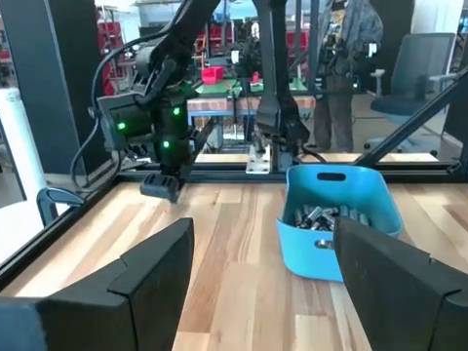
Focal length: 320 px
[INFO] end effector lateral offset to the blue bin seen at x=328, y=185 (inches): 5 right
[INFO] remaining stroke from fingertips to the blue bin (inches): 16
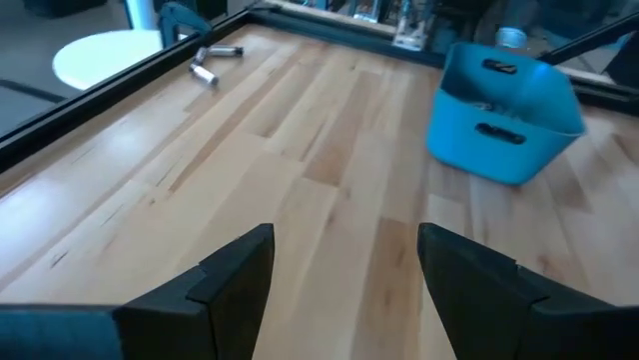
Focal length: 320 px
[INFO] end effector lateral offset to the blue bin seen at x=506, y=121 (inches): 6 right
[INFO] remaining stroke from fingertips to the silver battery seen at x=203, y=74 (inches): 14
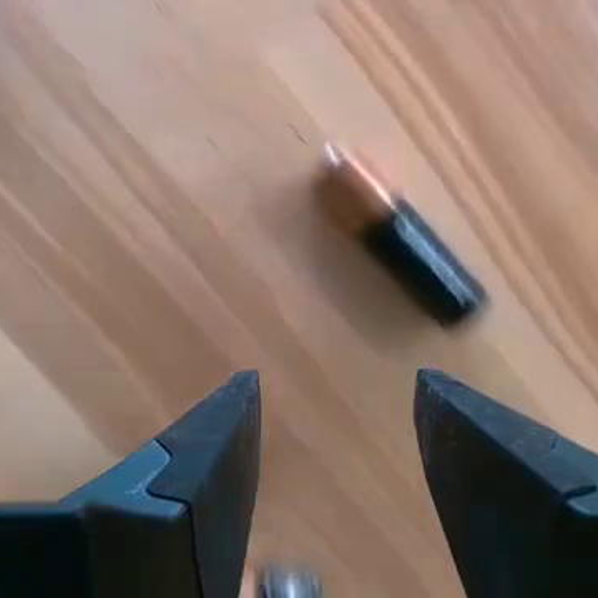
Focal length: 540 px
[INFO] remaining stroke from fingertips to the copper-and-black battery seen at x=371, y=208 (inches): 1
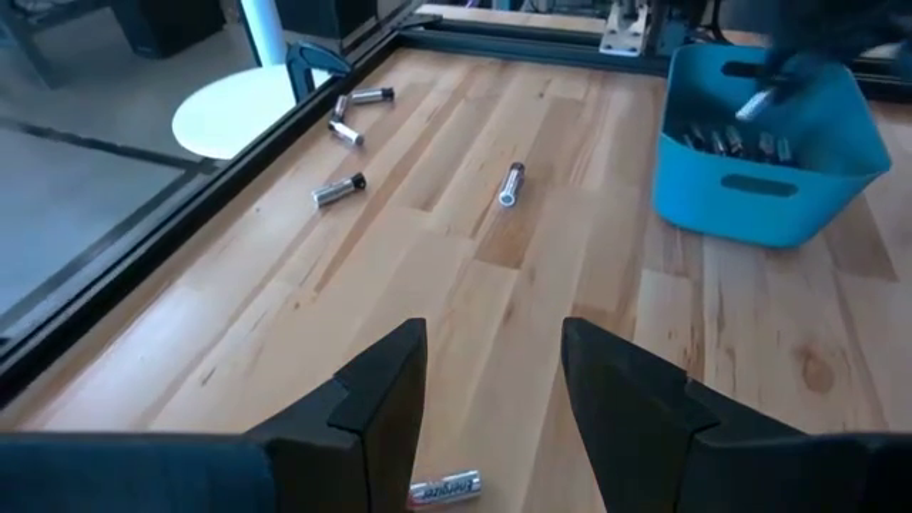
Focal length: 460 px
[INFO] remaining stroke from fingertips to the silver battery seen at x=515, y=180 (inches): 13
